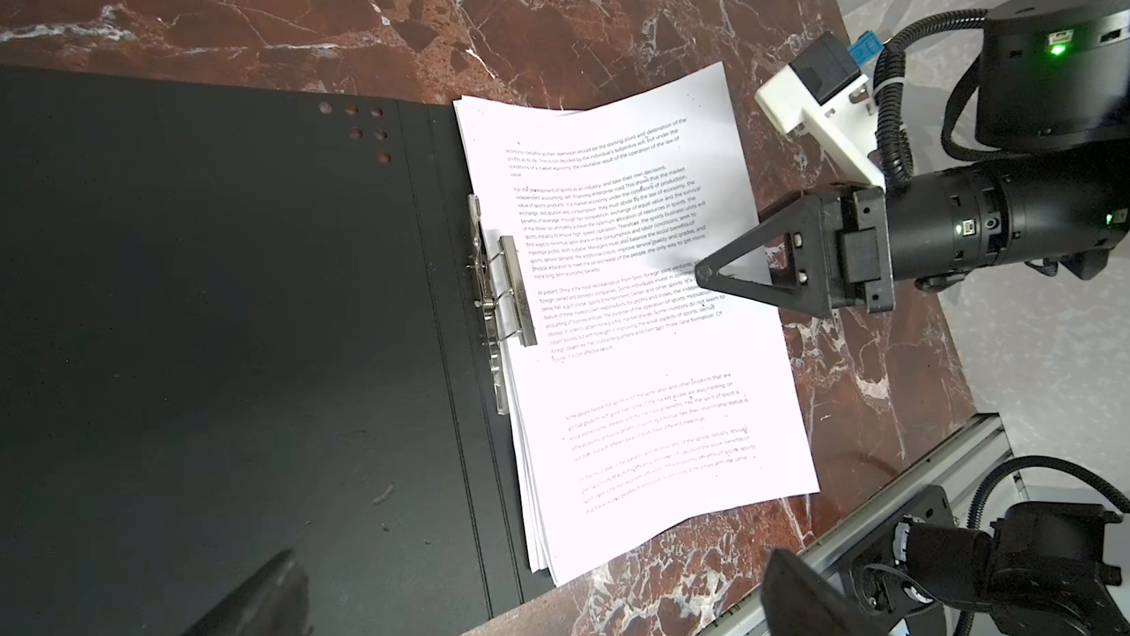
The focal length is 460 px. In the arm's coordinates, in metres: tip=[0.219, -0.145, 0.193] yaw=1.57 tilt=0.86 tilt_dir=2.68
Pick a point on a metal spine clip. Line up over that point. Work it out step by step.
Metal spine clip: at (492, 276)
Where the gripper would land: (375, 503)
Offset right in the image ~ 0.061 m
Offset up in the image ~ 0.128 m
Image right, in the arm's axes = (cos(yaw), sin(yaw)) = (cos(1.57), sin(1.57)) = (0.001, 1.000)
Image up, in the arm's axes = (-sin(yaw), cos(yaw)) = (-1.000, 0.001)
Move = offset right * image right + offset up * image up = 0.061 * (0.001, 1.000) + 0.128 * (-1.000, 0.001) = (-0.128, 0.061) m
New position = tip + move = (0.219, -0.145) + (-0.128, 0.061) = (0.091, -0.084) m
Distance to move = sqrt((-0.128)**2 + 0.061**2) = 0.142 m
Lined up before moving (within 0.02 m)? 0.142 >= 0.02, so no
